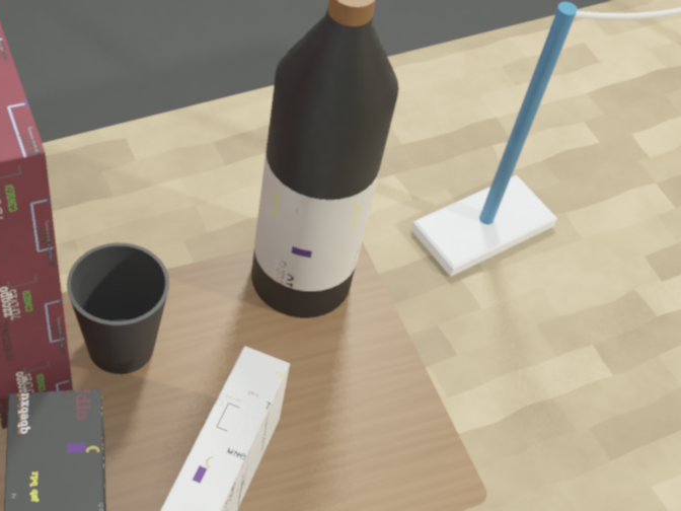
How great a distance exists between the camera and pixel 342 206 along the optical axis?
796 mm

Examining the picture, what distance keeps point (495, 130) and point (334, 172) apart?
0.360 metres

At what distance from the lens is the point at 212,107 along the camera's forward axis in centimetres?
104.6

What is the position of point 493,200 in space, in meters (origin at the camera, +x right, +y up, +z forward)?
(0.135, 0.049, 0.955)

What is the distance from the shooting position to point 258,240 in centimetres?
87.1

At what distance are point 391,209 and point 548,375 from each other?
0.212 m

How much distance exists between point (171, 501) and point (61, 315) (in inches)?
5.76

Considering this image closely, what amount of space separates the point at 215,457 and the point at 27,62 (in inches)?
53.30

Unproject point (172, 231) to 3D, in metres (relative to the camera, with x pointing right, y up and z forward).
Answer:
(-0.149, 0.021, 0.946)

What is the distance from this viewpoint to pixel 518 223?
38.89 inches

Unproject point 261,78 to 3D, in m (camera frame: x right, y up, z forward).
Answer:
(-0.144, 0.324, 1.953)

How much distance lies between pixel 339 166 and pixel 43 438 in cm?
27.9

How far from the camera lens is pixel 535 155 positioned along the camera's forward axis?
106.6 centimetres

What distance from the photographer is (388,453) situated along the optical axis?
0.841m

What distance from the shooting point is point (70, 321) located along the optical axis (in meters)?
0.874

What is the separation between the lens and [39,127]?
1.806 m

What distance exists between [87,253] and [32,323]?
0.104 metres

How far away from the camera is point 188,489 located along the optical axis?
70.8cm
